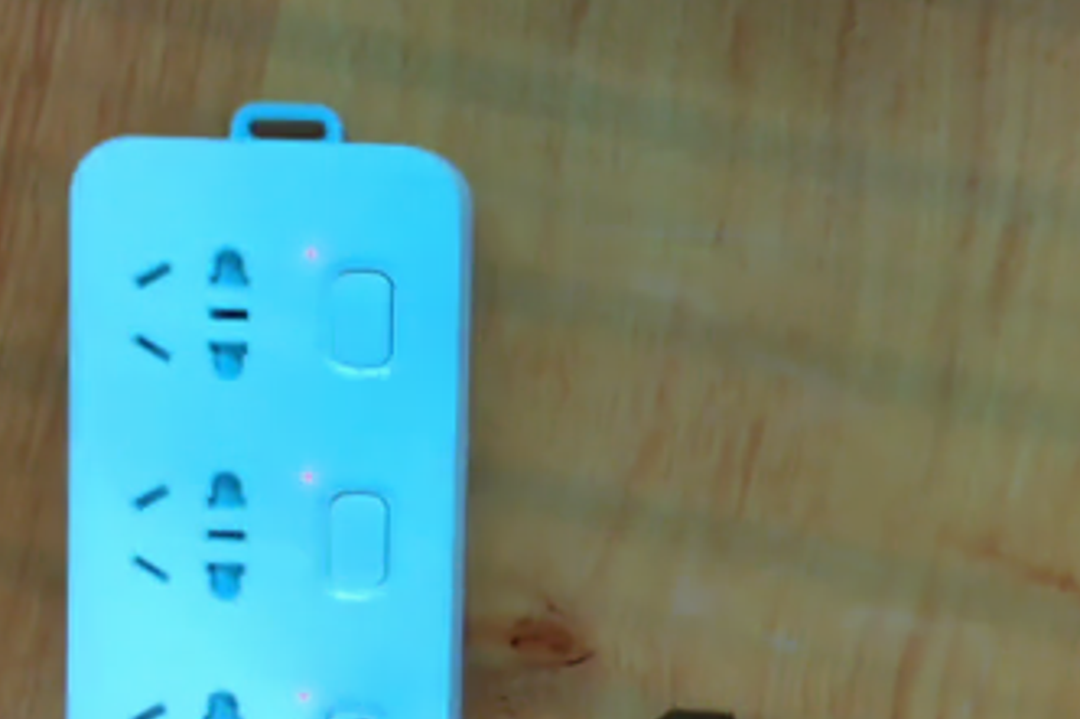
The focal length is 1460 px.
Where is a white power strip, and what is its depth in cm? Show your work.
Pixel: (271, 242)
Edge pixels: (69, 475), (463, 479)
Span in the image = √((463 − 69)² + (479 − 475)²) = 394 px
Actual span ≈ 7.5 cm
Depth = focal length × actual span ÷ span in the image = 1460 × 7.5 ÷ 394 = 27.8 cm
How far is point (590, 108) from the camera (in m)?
0.300
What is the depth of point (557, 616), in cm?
30.9
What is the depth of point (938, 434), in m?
0.302
